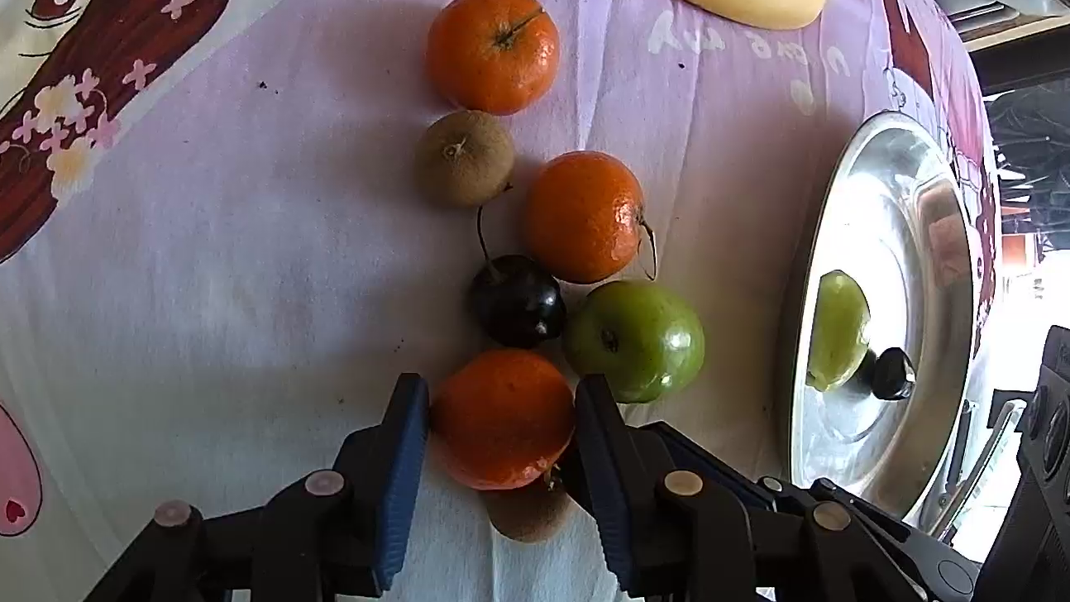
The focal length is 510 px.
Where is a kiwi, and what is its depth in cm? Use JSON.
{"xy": [465, 151], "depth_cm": 12.4}
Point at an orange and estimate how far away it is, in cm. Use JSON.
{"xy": [492, 47], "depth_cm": 12.2}
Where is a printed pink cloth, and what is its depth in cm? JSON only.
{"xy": [138, 245], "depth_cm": 11.1}
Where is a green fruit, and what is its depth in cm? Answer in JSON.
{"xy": [634, 334], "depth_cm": 12.8}
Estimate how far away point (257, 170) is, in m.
0.12
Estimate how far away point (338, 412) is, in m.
0.13
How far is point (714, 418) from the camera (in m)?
0.18
